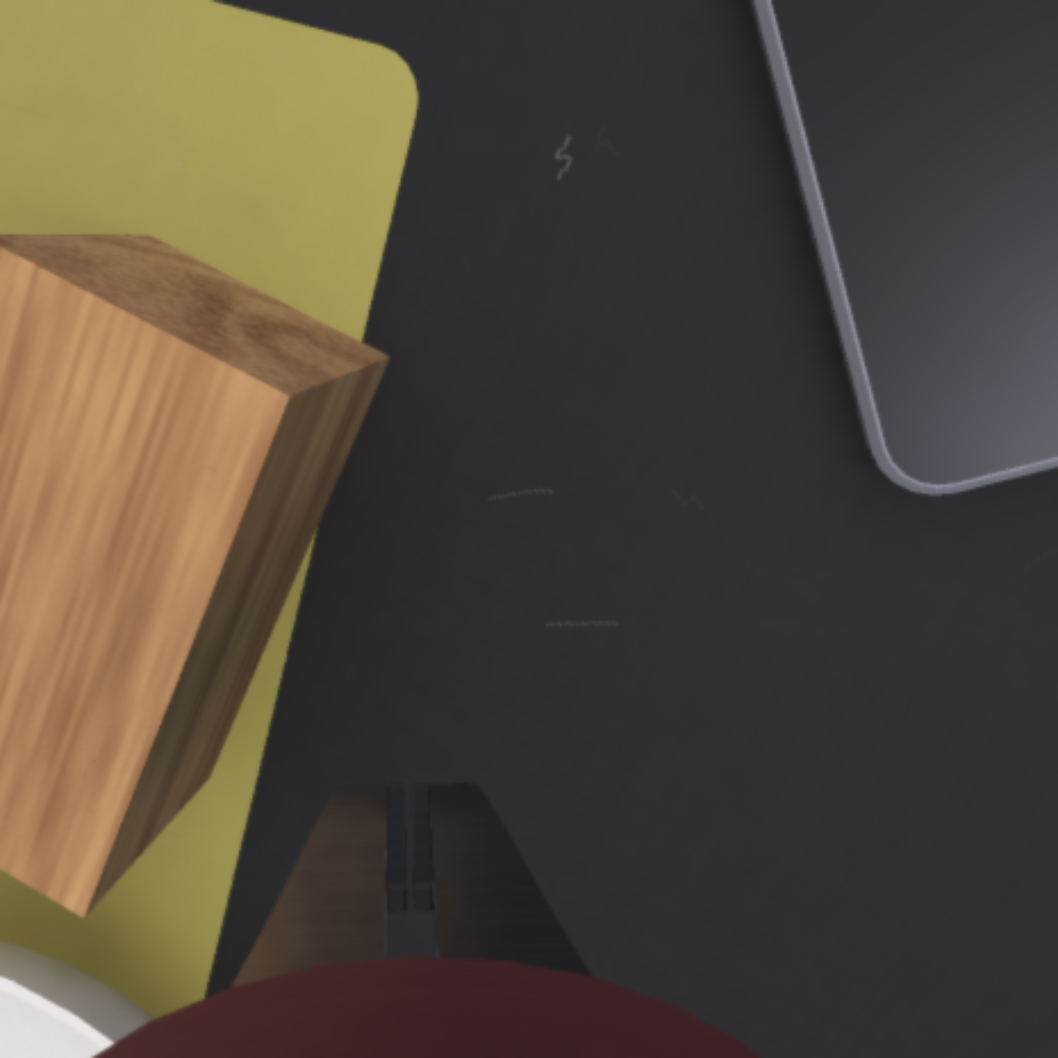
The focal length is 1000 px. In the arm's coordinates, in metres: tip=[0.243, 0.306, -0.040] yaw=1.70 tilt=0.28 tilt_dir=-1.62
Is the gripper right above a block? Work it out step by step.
Block: pixel (96, 547)
Where the gripper would land: (483, 647)
Offset right in the picture ≈ -0.049 m
Offset up in the picture ≈ 0.032 m
Picture right, in the arm's axes = (cos(yaw), sin(yaw)) = (cos(1.70), sin(1.70)) = (-0.129, 0.992)
Picture up, in the arm's axes = (-sin(yaw), cos(yaw)) = (-0.992, -0.129)
Move = offset right · picture right + offset up · picture up = -0.049 · (-0.129, 0.992) + 0.032 · (-0.992, -0.129) = (-0.025, -0.053) m
Goal = tip + move = (0.243, 0.306) + (-0.025, -0.053) = (0.218, 0.253) m
Distance to move = √((-0.025)² + (-0.053)²) = 0.059 m
Lined up (within 0.02 m)? 0.059 ≥ 0.02, so no
